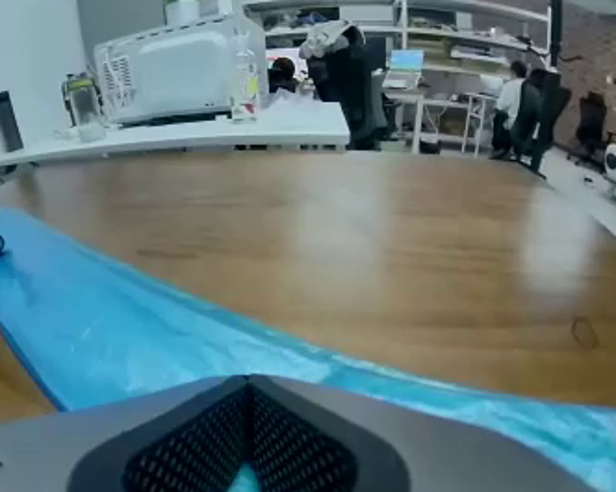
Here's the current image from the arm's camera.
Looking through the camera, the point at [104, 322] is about 12.6 cm away.
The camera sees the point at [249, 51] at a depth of 48.7 cm.
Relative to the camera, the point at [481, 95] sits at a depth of 278.7 cm.
